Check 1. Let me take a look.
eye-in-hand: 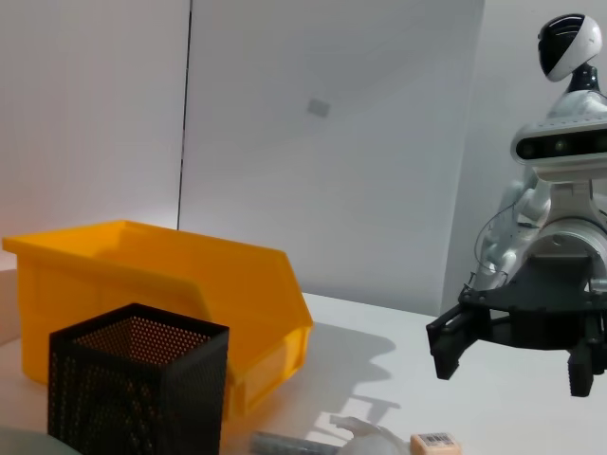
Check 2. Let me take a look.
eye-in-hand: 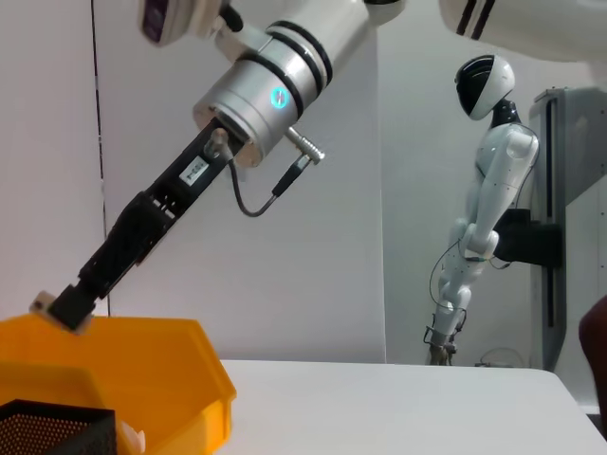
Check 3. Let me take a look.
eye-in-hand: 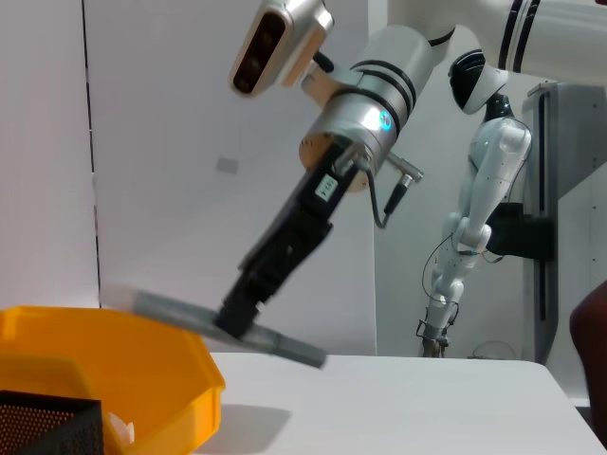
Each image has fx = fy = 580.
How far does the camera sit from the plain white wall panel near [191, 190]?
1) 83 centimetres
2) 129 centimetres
1
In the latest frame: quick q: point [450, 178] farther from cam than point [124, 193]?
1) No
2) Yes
2
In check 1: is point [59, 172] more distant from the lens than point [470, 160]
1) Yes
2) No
2
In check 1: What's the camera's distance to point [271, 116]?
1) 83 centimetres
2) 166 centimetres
1
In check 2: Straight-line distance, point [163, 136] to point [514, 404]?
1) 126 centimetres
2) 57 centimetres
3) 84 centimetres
2
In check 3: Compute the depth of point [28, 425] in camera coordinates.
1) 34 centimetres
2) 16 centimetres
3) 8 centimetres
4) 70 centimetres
1
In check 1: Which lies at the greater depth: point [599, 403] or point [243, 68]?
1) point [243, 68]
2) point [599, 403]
1
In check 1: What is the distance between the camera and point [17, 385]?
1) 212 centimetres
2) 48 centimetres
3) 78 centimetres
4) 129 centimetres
2
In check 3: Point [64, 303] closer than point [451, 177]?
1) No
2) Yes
2
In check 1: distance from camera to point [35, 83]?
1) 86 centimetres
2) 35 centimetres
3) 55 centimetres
3
